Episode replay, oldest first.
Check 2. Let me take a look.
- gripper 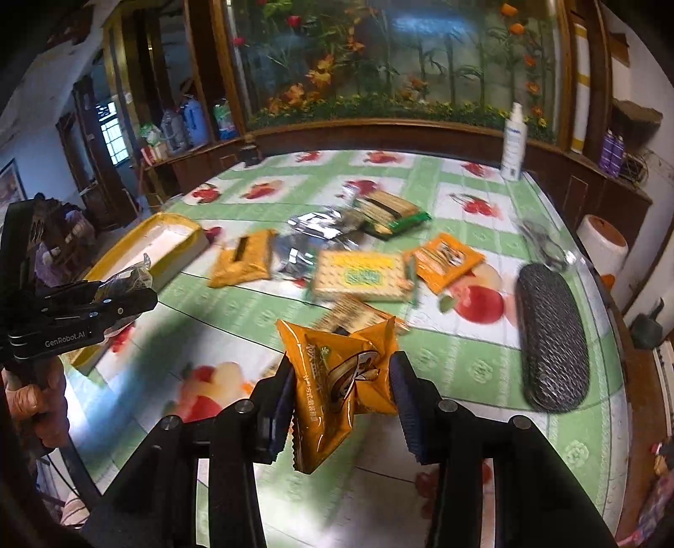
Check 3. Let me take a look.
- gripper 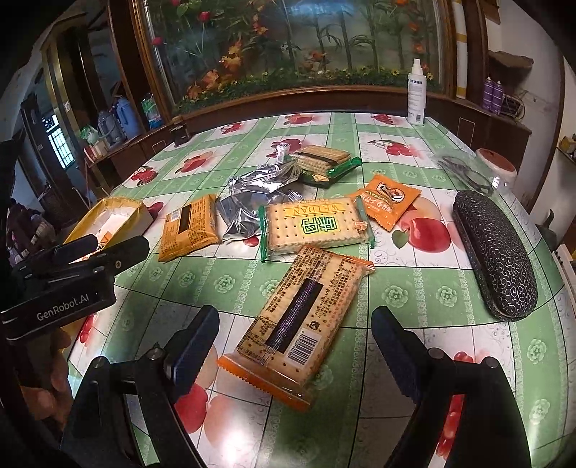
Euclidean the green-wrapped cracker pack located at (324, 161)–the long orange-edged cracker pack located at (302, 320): 20 cm
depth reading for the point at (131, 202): 30 cm
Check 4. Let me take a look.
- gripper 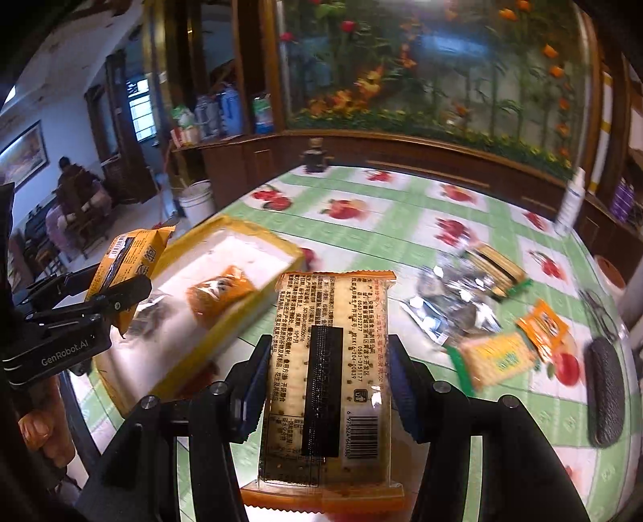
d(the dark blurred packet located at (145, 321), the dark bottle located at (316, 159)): 55 cm
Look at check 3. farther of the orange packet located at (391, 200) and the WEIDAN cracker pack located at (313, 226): the orange packet
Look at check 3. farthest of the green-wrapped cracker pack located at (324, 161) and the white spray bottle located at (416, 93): the white spray bottle
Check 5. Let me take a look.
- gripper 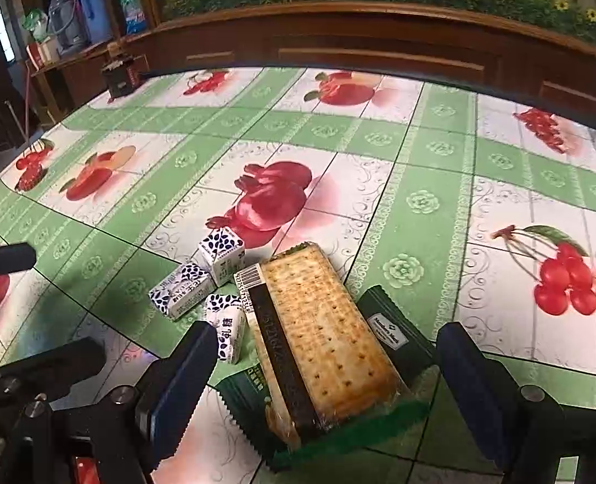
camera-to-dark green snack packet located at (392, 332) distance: 15 cm
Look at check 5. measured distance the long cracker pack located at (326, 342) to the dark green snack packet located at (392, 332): 4 cm
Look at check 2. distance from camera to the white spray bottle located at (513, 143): 37 cm
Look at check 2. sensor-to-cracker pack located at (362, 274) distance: 24 cm
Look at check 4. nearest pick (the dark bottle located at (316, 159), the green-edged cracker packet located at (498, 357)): the green-edged cracker packet
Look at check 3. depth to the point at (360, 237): 19 cm
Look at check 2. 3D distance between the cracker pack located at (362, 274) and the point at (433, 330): 8 cm
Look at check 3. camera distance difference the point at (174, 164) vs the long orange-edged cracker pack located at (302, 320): 31 cm
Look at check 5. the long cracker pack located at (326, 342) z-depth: 13 cm
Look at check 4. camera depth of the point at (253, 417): 7 cm
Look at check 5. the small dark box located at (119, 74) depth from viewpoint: 43 cm
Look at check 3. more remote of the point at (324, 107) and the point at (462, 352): the point at (324, 107)
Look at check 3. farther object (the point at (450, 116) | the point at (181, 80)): the point at (181, 80)
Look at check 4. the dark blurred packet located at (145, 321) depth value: 25 cm
